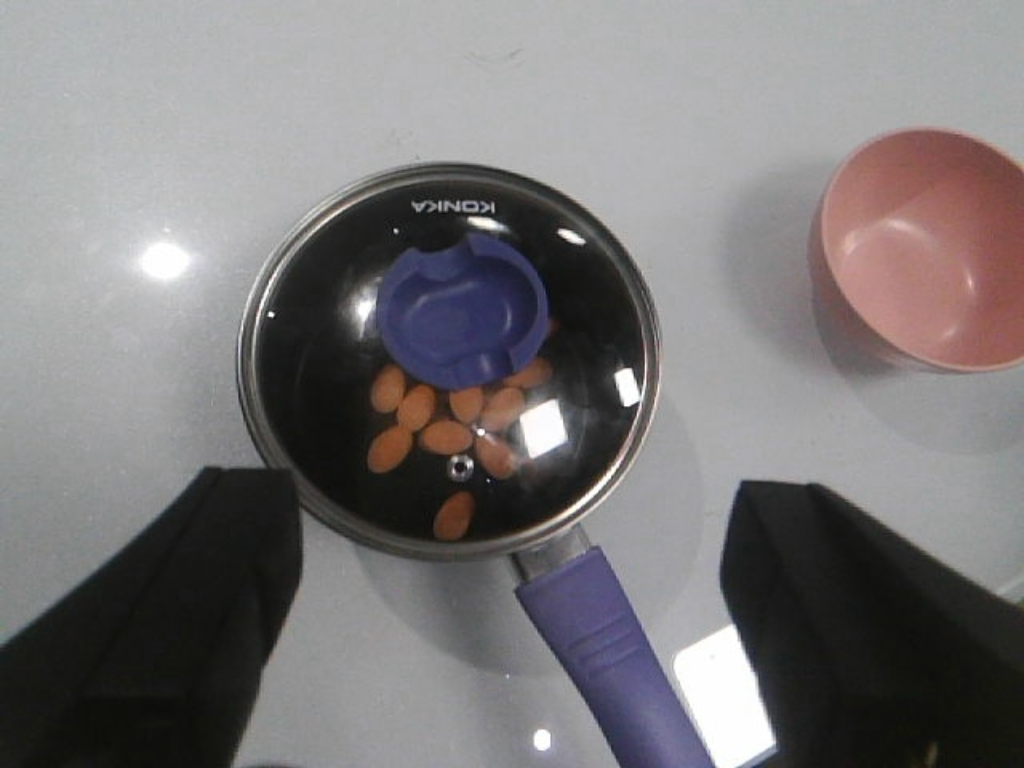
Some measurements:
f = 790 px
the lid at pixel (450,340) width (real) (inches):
6.6
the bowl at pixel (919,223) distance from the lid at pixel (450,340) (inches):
12.0
